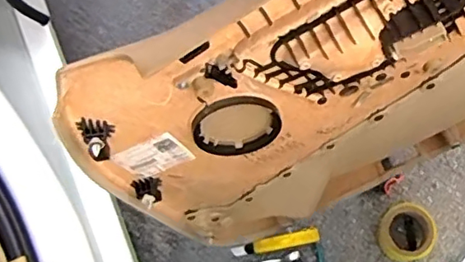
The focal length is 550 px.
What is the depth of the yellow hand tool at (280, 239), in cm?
114.2
